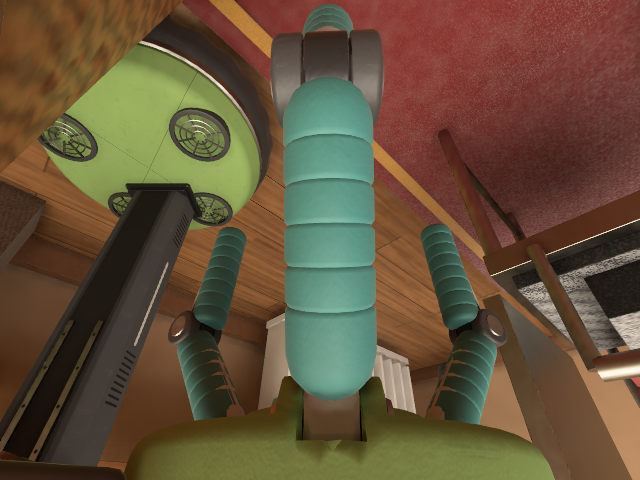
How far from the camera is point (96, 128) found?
0.72 m

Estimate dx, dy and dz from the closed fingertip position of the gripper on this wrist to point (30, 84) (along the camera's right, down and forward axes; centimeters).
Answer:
(-24.4, -10.7, 12.7)

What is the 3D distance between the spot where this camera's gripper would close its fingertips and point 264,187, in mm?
1067

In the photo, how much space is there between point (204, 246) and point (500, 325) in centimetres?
145.7

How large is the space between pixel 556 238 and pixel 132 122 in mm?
905

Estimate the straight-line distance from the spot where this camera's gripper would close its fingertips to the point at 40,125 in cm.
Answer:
37.9

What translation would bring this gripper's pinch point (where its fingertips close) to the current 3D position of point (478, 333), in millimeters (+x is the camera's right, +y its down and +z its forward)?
(52, 55, -18)

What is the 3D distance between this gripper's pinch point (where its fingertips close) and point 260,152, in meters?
0.78

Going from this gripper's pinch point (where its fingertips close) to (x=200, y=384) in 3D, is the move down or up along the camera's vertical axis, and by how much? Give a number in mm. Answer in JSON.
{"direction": "down", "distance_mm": 67}

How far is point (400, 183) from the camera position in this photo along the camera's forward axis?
1103 millimetres

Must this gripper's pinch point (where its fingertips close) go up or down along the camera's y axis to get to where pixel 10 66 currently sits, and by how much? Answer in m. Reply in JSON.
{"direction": "up", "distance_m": 0.098}

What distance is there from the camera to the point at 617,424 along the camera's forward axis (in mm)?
1774

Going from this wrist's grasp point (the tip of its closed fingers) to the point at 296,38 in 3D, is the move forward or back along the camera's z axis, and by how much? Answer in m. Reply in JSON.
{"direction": "back", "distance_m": 0.087}

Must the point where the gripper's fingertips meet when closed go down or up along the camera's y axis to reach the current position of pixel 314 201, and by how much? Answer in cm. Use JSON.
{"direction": "down", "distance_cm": 1.6}

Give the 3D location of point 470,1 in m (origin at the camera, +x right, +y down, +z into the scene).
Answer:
(0.337, -0.533, 0.698)

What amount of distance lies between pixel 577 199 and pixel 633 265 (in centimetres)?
77.1

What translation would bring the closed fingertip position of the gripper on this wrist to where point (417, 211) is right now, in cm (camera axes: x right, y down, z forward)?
(37.2, -8.9, 107.7)

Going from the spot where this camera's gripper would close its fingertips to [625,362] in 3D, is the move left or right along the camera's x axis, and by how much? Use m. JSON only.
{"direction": "right", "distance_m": 0.402}

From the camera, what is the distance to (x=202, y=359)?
0.11 m

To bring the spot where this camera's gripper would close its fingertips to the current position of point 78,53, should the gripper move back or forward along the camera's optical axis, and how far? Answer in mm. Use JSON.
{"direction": "forward", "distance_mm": 183}
